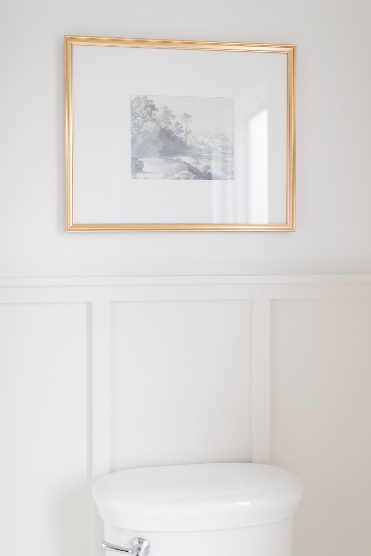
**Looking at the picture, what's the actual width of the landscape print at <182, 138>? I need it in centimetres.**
24

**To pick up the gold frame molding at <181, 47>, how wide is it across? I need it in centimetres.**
54

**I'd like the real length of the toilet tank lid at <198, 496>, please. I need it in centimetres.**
44

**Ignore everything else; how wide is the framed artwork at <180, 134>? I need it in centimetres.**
54

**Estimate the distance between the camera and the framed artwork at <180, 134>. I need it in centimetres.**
155

